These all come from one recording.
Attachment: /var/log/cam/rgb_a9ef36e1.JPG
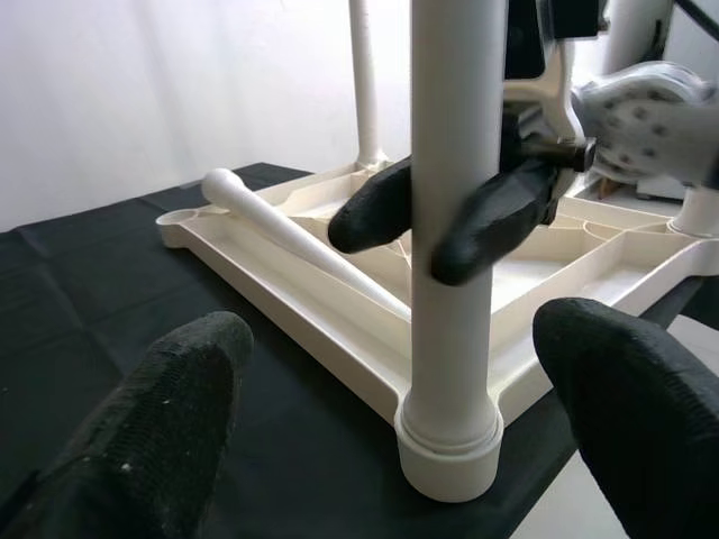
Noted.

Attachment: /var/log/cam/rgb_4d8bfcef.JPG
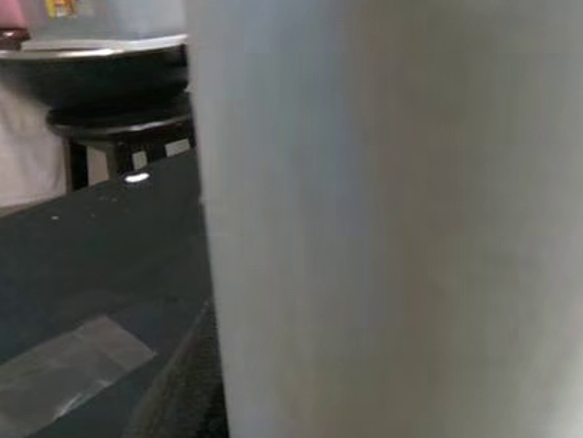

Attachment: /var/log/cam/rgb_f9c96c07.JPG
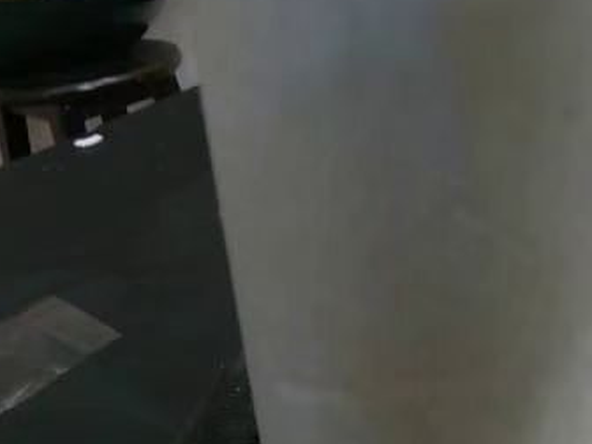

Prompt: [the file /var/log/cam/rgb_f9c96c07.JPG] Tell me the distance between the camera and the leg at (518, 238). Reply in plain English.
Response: Along the camera's viewing axis, the leg at (518, 238) is 4.9 cm out.

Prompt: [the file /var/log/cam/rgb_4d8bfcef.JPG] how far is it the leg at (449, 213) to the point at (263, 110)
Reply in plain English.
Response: The distance from the leg at (449, 213) to the point at (263, 110) is 1.9 cm.

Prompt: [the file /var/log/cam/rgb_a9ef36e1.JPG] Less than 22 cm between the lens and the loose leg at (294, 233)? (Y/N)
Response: N

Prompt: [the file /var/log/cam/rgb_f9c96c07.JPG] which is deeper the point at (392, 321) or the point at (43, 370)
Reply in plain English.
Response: Of the point at (392, 321) and the point at (43, 370), the more distant from the viewpoint is the point at (43, 370).

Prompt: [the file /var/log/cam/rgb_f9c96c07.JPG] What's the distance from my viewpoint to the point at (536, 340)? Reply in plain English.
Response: The scene depth at the point at (536, 340) is 5.2 cm.

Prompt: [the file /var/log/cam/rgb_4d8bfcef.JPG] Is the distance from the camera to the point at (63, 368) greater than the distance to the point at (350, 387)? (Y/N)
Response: Y

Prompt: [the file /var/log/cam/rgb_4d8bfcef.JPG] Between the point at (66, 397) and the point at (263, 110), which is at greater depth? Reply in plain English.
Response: Looking at the point at (66, 397) and the point at (263, 110), the one further back is the point at (66, 397).

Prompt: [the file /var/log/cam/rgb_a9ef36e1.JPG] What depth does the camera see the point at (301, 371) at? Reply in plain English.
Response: The camera sees the point at (301, 371) at a depth of 31.3 cm.

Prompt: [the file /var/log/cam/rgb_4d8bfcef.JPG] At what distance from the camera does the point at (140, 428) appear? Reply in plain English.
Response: The point at (140, 428) lies at roughly 6.8 cm from the camera.

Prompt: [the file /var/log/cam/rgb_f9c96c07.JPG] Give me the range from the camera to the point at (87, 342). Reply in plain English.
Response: Looking through the camera, the point at (87, 342) is about 32.5 cm away.

